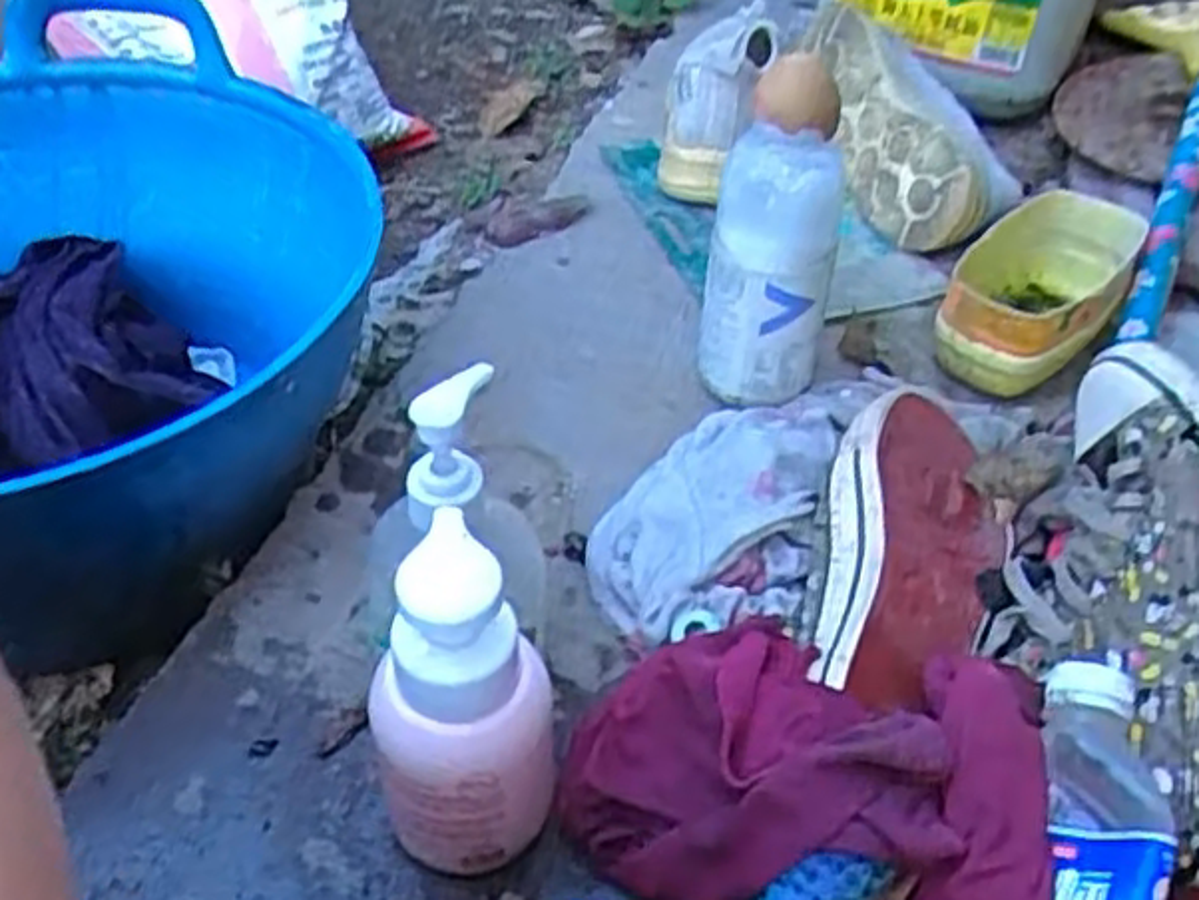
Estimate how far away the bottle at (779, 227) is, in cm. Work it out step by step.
Opposite edges: (799, 52), (753, 405)
Actual span ≈ 18.6 cm
Span in the image = √((799 - 753)² + (405 - 52)²) = 356 px
Focal length ≈ 1230 px
Distance from the camera = focal length · actual span / span in the image = 1230 · 18.6 / 356 = 64.3 cm
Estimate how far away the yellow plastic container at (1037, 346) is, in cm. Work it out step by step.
Opposite edges: (954, 377), (1125, 207)
Actual span ≈ 14.6 cm
Span in the image = √((1125 - 954)² + (377 - 207)²) = 241 px
Distance from the camera = focal length · actual span / span in the image = 1230 · 14.6 / 241 = 74.5 cm
